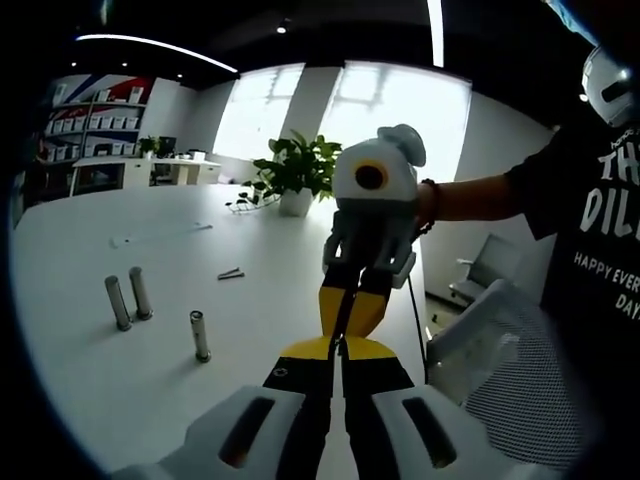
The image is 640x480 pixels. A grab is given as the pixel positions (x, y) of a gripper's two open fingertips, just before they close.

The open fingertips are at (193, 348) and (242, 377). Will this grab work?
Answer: No

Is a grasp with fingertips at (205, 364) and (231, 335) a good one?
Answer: No

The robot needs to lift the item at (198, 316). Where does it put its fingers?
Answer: [[183, 337], [216, 335]]

